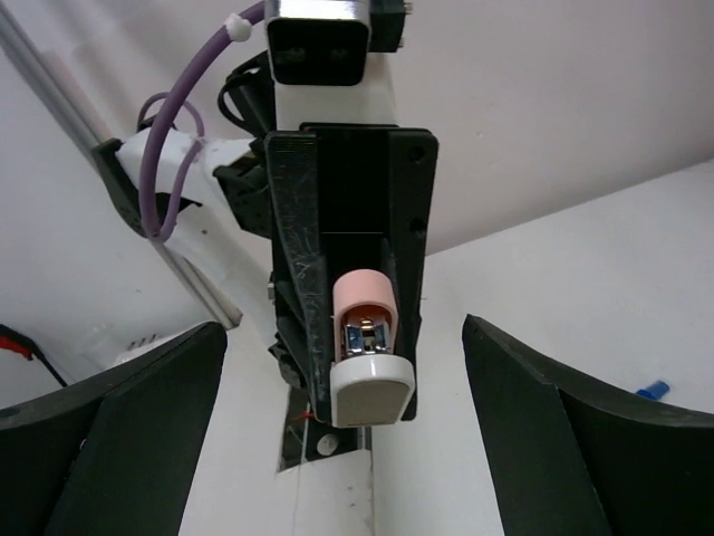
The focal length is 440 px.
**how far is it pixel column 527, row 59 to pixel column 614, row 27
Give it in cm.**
12.9 centimetres

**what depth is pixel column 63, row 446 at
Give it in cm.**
6.8 centimetres

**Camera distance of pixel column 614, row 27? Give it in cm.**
65.1 centimetres

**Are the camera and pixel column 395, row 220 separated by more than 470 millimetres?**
No

